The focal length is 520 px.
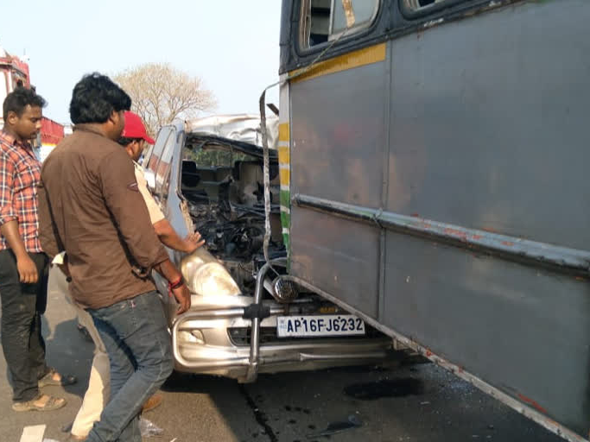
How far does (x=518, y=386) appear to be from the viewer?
5.72 ft

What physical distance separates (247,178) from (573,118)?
4.85 m

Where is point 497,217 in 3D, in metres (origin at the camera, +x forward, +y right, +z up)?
(1.80, 0.71, 0.01)

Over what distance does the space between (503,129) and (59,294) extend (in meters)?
6.18

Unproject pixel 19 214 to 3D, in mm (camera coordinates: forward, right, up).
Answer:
(3570, -1867, 44)

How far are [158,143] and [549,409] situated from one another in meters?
5.30

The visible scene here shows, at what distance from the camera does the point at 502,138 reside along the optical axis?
1.76 metres

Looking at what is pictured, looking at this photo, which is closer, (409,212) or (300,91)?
(409,212)

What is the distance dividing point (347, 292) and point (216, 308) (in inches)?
37.6

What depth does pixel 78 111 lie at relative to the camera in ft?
8.50

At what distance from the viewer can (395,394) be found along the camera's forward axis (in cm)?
392

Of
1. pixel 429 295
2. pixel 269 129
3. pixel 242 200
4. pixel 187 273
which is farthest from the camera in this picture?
pixel 242 200

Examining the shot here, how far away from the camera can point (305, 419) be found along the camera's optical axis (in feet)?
11.6

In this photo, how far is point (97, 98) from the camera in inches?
102

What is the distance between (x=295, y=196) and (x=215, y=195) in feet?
10.6

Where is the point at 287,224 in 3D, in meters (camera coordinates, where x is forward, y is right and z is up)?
(3.54, -0.05, -0.03)

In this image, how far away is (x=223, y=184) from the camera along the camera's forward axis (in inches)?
246

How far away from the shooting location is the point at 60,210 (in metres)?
2.59

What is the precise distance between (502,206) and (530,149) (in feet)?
0.73

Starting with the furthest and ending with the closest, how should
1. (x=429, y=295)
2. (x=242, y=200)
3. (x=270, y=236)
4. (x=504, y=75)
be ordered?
(x=242, y=200), (x=270, y=236), (x=429, y=295), (x=504, y=75)

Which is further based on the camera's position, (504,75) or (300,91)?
(300,91)

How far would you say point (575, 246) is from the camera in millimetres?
1525

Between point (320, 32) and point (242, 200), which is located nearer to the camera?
point (320, 32)
